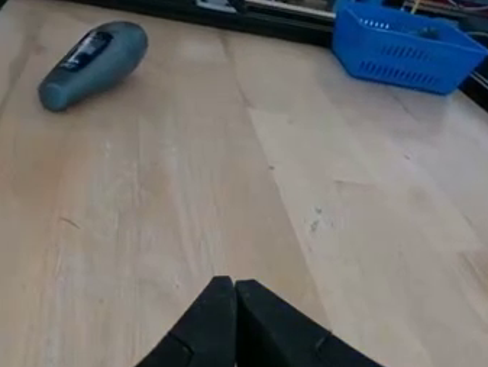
Prompt: Width of the bottle please. Report lengths in centimeters. Roughly is fine. Leave out the unit.
Response: 4

Prompt: What distance separates the bottle from the camera? Report lengths in centimeters. Roughly is fine. Leave out the unit.
Response: 35

